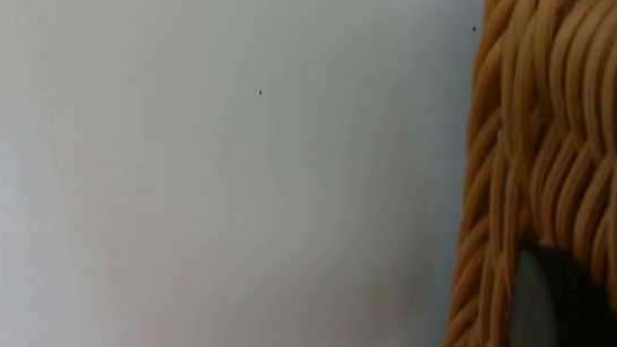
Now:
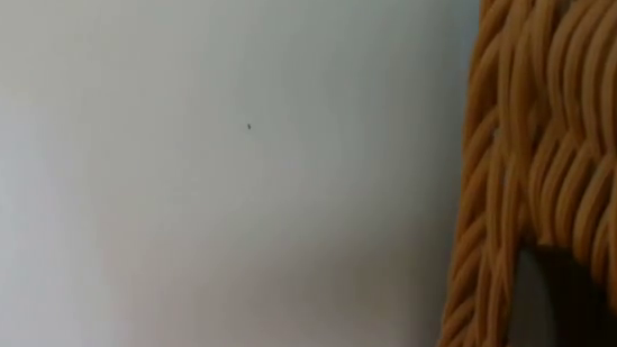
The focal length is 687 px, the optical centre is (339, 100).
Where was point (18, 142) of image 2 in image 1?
[84, 86]
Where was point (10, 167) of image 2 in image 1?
[75, 109]
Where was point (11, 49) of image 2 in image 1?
[88, 4]
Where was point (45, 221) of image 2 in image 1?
[98, 163]
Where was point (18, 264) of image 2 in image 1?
[71, 199]
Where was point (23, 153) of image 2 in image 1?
[86, 97]
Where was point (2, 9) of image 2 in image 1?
out of view
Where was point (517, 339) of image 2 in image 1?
on the gripper
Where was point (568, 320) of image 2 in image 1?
on the gripper
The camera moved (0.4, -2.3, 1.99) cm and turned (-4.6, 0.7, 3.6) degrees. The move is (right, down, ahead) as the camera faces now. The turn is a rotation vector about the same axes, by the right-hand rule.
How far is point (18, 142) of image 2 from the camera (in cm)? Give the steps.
In image 1: (84, 86)
Lens distortion: small
With the camera's turn undone = (84, 86) rotated by (4.6, -0.7, -3.6) degrees = (71, 47)
Disparity in y = 47 - 142 = -95 px
Pixels from centre = 47 - 100 = -53 px
Depth = (focal length * move down - pixels from centre * move ahead) / disparity = (687 * (-2.3) - (-53) * 1.99) / (-95) = (-1580.1 - (-105.47)) / (-95) = -1474.63 / (-95) = 15.5 cm
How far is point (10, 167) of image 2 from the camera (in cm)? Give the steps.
In image 1: (75, 109)
Lens distortion: small
With the camera's turn undone = (75, 109) rotated by (4.6, -0.7, -3.6) degrees = (64, 71)
Disparity in y = 71 - 167 = -96 px
Pixels from centre = 71 - 100 = -29 px
Depth = (focal length * move down - pixels from centre * move ahead) / disparity = (687 * (-2.3) - (-29) * 1.99) / (-96) = (-1580.1 - (-57.71)) / (-96) = -1522.39 / (-96) = 15.9 cm
